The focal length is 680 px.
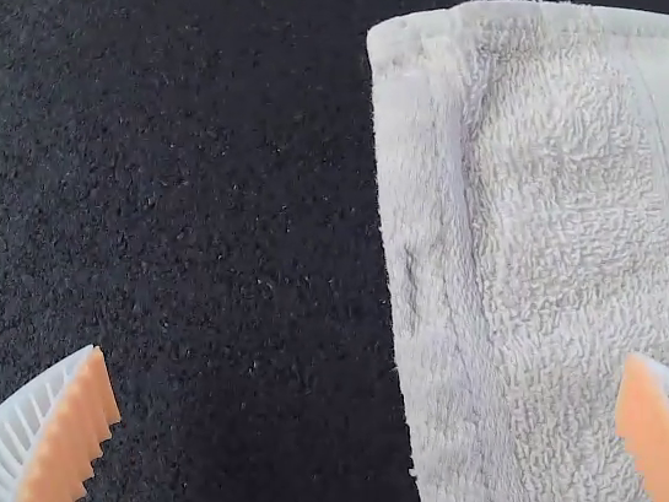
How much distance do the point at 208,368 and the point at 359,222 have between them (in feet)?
0.140

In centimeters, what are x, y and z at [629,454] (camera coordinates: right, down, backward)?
(5.8, 4.1, -11.9)

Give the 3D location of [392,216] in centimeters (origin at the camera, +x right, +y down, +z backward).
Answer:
(1.2, -0.7, -13.8)

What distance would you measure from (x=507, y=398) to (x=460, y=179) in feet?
0.152

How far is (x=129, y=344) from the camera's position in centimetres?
13.2

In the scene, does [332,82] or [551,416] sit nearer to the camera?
[551,416]

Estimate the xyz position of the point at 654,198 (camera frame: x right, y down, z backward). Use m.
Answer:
(0.071, -0.012, -0.137)

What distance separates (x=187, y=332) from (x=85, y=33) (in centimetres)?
8.7

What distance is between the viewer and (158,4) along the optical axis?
161 millimetres

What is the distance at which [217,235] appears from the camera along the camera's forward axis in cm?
13.9

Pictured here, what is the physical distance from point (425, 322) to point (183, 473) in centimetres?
5.6

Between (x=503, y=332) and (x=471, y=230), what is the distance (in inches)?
0.87

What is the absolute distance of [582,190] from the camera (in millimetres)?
138

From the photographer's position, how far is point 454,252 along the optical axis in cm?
13.5

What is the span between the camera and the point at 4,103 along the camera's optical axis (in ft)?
0.505

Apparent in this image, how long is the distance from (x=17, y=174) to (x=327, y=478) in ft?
0.330

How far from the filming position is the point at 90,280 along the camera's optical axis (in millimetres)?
137

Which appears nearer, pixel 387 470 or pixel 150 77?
pixel 387 470

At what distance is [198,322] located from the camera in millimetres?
133

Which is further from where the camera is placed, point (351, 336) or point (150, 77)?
point (150, 77)

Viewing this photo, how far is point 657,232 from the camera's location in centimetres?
13.4
